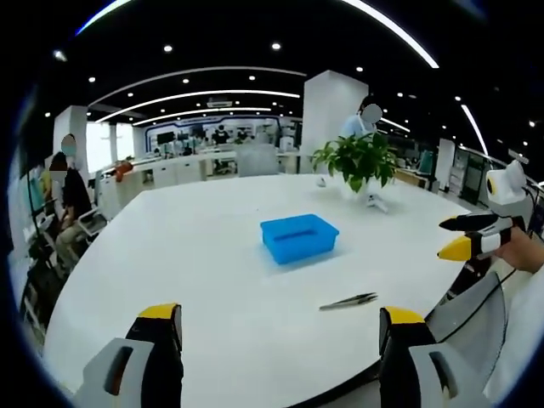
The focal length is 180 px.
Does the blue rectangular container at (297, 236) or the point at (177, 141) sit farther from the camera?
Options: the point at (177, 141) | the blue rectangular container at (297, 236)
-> the point at (177, 141)
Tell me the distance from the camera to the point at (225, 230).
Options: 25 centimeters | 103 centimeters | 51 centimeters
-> 51 centimeters
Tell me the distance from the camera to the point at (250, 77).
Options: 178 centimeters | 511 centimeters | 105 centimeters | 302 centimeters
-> 302 centimeters
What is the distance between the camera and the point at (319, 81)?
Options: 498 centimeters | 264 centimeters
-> 264 centimeters
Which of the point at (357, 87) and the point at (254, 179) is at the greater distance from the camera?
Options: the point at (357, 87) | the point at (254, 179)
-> the point at (357, 87)
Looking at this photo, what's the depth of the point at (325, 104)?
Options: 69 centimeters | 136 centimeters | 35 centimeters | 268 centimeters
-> 268 centimeters
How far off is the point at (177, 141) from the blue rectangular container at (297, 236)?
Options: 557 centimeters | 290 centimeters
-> 557 centimeters
